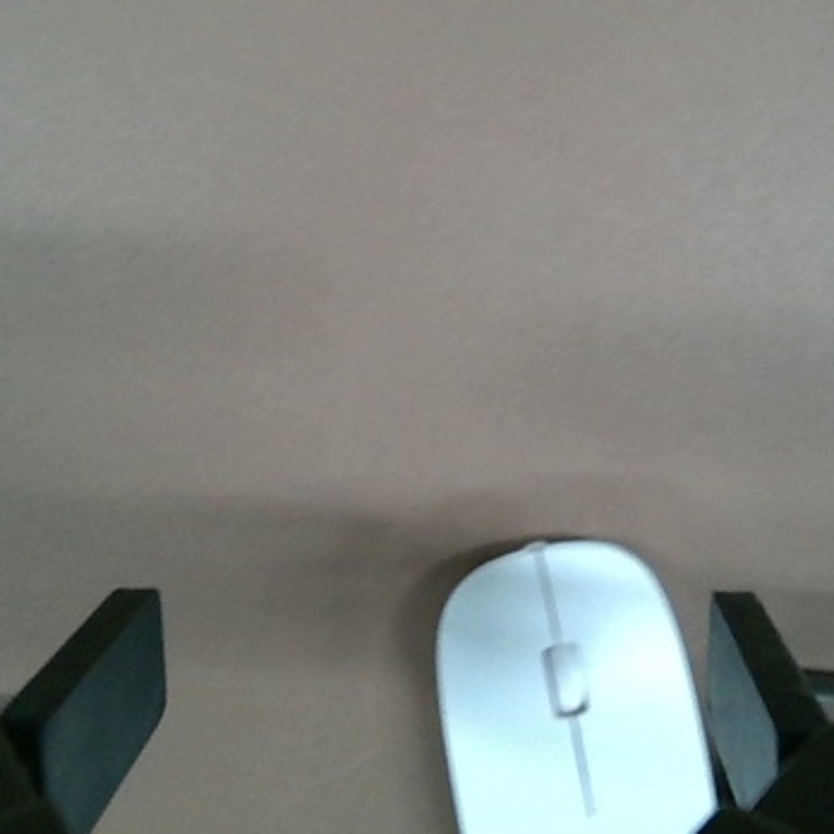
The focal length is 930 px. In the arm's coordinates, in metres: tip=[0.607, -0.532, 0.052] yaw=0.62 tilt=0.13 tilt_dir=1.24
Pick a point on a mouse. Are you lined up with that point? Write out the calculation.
Mouse: pixel (569, 708)
Going straight down, the gripper lands at: (426, 550)
Offset right in the picture ≈ 0.030 m
Offset up in the picture ≈ -0.031 m
Picture right, in the arm's axes = (cos(yaw), sin(yaw)) = (cos(0.62), sin(0.62)) = (0.814, 0.581)
Picture up, in the arm's axes = (-sin(yaw), cos(yaw)) = (-0.581, 0.814)
Move = offset right × picture right + offset up × picture up = 0.030 × (0.814, 0.581) + (-0.031) × (-0.581, 0.814) = (0.042, -0.008) m
New position = tip + move = (0.607, -0.532) + (0.042, -0.008) = (0.649, -0.540) m
Distance to move = √(0.042² + (-0.008)²) = 0.043 m
Lined up (within 0.02 m)? 0.043 ≥ 0.02, so no
